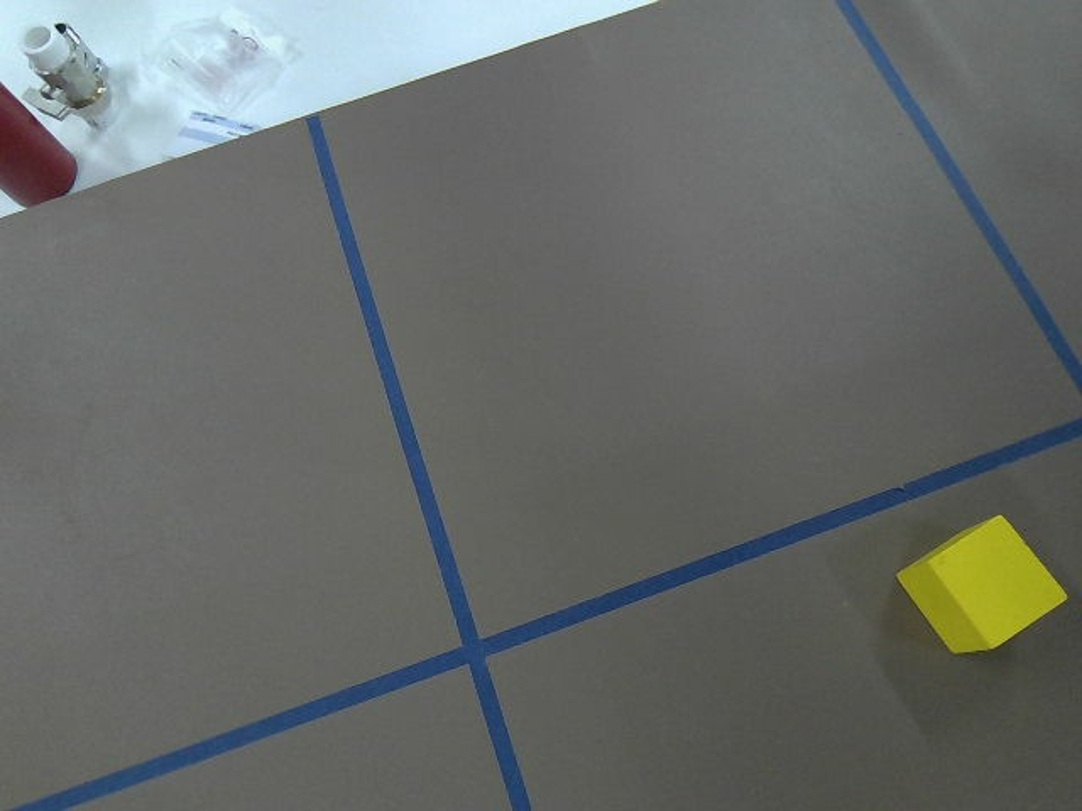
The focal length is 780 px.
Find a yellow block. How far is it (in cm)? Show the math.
Location: (981, 583)
Edge pixels: (928, 623), (1032, 551)
Size in the image = sqrt((1032 - 928)^2 + (623 - 551)^2) = 126 px
Actual size: about 6.6 cm
Depth = focal length * actual size / size in the image = 780 * 6.6 / 126 = 40.9 cm
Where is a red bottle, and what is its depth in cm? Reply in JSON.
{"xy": [34, 137], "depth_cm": 60.9}
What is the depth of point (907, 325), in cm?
49.8
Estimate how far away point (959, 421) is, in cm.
47.6
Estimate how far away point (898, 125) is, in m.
0.55
